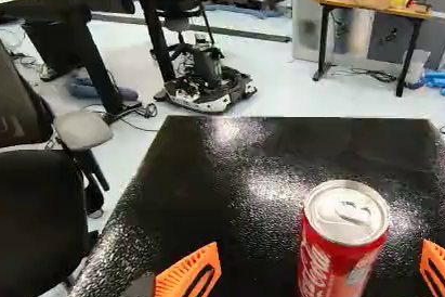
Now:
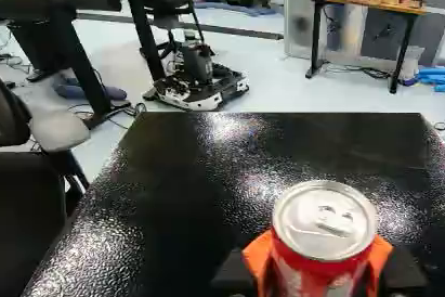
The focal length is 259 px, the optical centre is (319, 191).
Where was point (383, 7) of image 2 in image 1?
[390, 11]
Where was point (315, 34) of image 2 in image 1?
[323, 37]
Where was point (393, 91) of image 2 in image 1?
[399, 94]
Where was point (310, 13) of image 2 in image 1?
[318, 17]
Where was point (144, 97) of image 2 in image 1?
[155, 97]
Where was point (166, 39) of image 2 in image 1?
[176, 41]
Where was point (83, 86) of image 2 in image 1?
[97, 86]
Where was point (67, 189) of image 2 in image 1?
[86, 186]
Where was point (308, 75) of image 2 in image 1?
[315, 78]
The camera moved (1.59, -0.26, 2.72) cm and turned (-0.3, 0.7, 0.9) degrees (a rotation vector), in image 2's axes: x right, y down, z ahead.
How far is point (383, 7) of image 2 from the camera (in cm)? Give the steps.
Same point in image 1: (390, 11)
Lens distortion: small
Without the rotation = (390, 11) rotated by (0.3, -0.7, -0.9) degrees = (384, 8)
Shift in x = 384 - 383 = 1 px, too small to triangulate
Estimated depth ≈ 218.6 cm
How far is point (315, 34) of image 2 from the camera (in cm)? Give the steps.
Same point in image 1: (323, 37)
Lens distortion: small
Without the rotation = (323, 37) rotated by (0.3, -0.7, -0.9) degrees = (317, 35)
Shift in x = 317 - 315 = 2 px, too small to triangulate
Estimated depth ≈ 266.2 cm
